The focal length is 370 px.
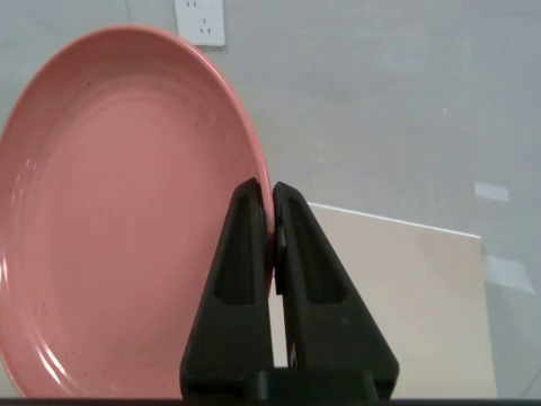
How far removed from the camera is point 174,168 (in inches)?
5.90

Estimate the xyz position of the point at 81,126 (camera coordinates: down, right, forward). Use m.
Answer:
(-0.037, -0.091, 0.169)

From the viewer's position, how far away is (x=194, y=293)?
144 mm

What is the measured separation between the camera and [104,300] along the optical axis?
0.16m

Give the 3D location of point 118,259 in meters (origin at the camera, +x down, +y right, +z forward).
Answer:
(0.026, -0.069, 0.161)

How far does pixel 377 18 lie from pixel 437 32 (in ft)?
0.25

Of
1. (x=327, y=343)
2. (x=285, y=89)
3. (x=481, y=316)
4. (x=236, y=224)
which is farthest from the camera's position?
(x=285, y=89)

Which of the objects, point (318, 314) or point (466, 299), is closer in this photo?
point (318, 314)

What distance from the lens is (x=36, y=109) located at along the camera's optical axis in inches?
6.52

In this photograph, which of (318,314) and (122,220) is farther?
(122,220)

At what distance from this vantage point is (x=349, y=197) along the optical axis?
64.4cm

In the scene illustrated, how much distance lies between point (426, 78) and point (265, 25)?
23.6 centimetres

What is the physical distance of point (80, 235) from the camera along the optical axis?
0.557ft

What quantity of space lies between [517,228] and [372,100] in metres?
0.29

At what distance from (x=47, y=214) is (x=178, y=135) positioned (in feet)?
0.29

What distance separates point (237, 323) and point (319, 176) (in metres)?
0.58

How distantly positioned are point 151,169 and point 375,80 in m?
0.45

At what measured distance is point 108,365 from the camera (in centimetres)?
15.6

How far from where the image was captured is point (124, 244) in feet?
0.53

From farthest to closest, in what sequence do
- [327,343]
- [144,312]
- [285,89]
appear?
[285,89], [144,312], [327,343]

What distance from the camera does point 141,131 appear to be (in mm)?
157

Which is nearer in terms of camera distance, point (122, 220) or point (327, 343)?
point (327, 343)

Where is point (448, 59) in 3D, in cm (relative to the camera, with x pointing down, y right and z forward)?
(-18.2, 22.4, 48.2)
